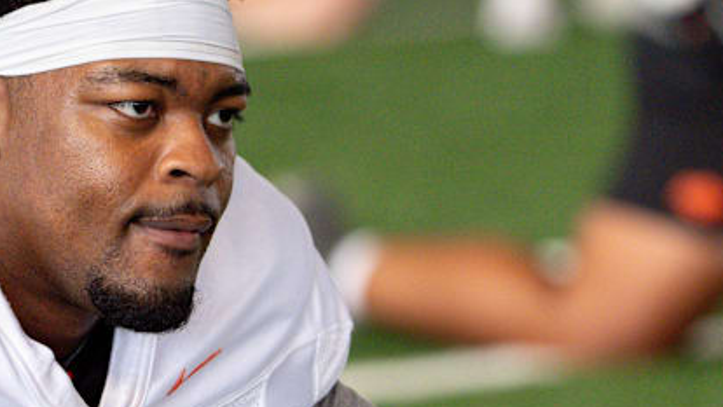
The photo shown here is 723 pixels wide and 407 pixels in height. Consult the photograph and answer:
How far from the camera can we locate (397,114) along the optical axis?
9.72 metres

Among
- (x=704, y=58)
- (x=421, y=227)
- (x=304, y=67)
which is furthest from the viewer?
(x=304, y=67)

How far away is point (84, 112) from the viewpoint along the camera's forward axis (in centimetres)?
320

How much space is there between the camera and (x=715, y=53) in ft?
20.9

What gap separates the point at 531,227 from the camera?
26.6 feet

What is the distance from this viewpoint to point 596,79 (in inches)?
399

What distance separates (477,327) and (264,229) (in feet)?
10.9

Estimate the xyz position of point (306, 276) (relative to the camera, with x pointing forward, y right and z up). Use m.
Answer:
(3.64, -0.05, -0.07)

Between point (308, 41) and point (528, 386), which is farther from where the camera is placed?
point (308, 41)

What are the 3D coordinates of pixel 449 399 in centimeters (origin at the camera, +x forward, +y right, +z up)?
(642, 15, -33)

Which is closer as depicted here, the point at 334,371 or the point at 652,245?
the point at 334,371

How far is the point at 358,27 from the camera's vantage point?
11.2 meters

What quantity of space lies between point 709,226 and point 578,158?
247 centimetres

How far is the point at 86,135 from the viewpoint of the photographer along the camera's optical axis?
10.5ft

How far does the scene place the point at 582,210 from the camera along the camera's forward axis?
825 centimetres

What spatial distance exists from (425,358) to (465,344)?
0.14 meters

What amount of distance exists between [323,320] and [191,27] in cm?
51

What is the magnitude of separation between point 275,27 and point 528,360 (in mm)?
4154

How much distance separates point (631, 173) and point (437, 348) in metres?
0.54

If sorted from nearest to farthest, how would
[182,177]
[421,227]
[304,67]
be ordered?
[182,177] < [421,227] < [304,67]

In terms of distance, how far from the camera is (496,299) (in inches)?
271

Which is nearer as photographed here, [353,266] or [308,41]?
[353,266]

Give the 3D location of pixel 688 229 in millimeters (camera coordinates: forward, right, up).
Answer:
(6564, 568, -46)
